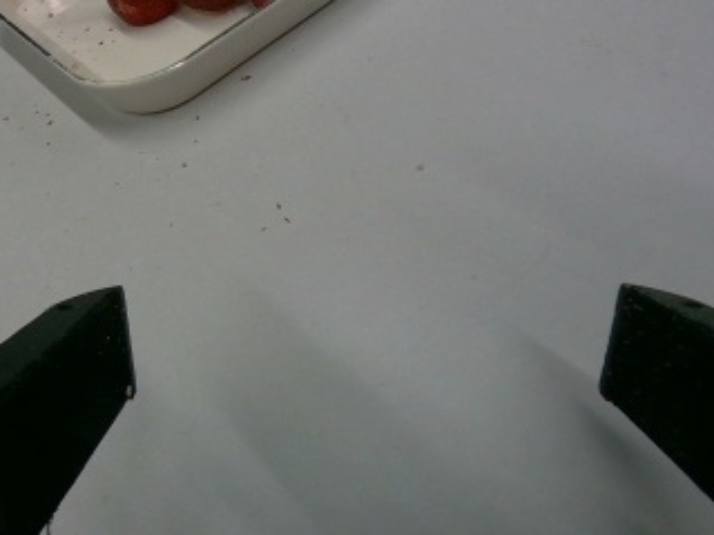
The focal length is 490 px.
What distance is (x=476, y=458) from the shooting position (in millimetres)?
104

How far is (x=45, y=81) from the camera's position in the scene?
0.192m

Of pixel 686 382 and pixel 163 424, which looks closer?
pixel 686 382

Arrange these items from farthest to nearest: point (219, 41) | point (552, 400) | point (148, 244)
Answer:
point (219, 41), point (148, 244), point (552, 400)

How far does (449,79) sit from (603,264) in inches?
3.26

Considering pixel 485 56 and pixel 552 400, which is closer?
pixel 552 400

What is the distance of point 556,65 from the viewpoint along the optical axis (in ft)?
0.550

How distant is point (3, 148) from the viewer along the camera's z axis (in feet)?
0.565

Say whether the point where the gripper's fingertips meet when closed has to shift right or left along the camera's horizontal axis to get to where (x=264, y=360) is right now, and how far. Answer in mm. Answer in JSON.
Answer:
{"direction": "left", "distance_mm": 23}

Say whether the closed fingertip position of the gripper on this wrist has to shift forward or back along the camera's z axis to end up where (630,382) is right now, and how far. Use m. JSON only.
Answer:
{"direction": "back", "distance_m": 0.029}

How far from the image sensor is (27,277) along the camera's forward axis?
0.456ft

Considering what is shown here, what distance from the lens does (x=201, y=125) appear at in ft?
0.552

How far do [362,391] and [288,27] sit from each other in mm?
147

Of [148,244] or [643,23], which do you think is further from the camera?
[643,23]

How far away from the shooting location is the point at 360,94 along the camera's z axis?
169 millimetres

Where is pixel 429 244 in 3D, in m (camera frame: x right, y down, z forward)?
(0.019, -0.006, 0.134)

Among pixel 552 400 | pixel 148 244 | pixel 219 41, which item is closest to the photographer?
pixel 552 400

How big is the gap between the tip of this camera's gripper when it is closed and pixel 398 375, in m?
0.021

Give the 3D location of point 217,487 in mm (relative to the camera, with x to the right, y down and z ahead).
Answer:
(-31, 48, 104)

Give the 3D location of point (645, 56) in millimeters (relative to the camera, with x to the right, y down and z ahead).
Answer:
(95, -69, 166)

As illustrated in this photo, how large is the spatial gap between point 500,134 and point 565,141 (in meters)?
0.019

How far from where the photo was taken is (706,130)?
14.7 cm

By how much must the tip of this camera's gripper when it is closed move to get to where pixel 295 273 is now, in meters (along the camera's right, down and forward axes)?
(-0.017, -0.005, 0.020)

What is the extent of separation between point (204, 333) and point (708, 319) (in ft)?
0.342

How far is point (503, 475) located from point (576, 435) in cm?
1.8

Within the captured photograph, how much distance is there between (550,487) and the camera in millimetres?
100
